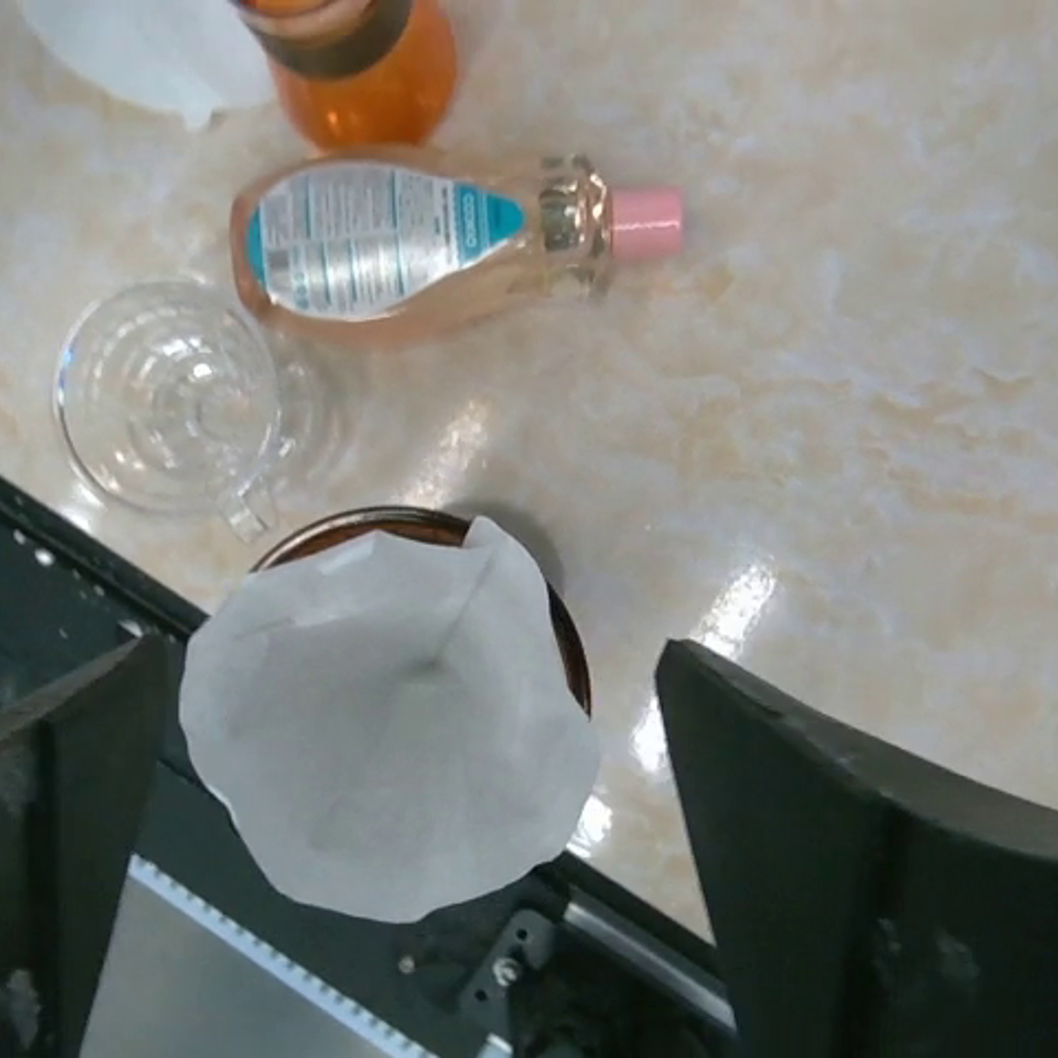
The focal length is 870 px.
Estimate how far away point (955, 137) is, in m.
0.391
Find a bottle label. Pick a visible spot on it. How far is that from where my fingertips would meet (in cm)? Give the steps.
Where the fingertips would meet: at (412, 653), depth ~ 14.9 cm
Bottle label: at (349, 236), depth ~ 38.4 cm
Ahead = object depth - fingertip depth = 38.4 - 14.9 = 23.5 cm
Right of the fingertips ~ -3.4 cm
Down from the fingertips ~ -15.3 cm
Distance = sqrt(ahead**2 + right**2 + down**2) = sqrt(23.5**2 + (-3.4)**2 + (-15.3)**2) = 28.2 cm
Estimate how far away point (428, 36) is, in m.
0.378
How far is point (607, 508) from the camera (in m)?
0.427
